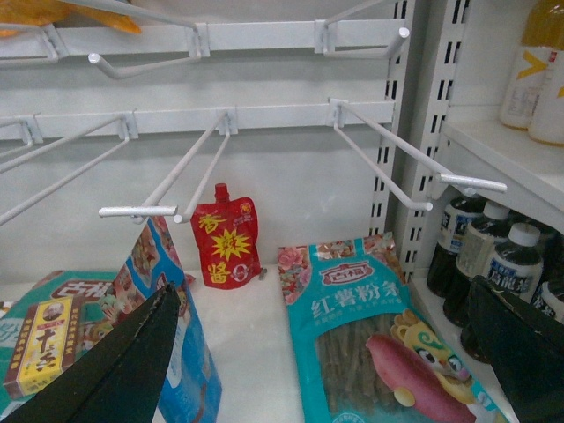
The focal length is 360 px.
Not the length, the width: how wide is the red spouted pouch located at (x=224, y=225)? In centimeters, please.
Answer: 9.3 centimeters, roughly.
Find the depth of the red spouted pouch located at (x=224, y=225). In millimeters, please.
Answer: Somewhere near 524 millimeters.
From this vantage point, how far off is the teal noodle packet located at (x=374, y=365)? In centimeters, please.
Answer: The depth is 39.0 centimeters.
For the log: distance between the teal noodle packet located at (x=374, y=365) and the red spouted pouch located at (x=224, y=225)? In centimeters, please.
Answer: About 27.8 centimeters apart.
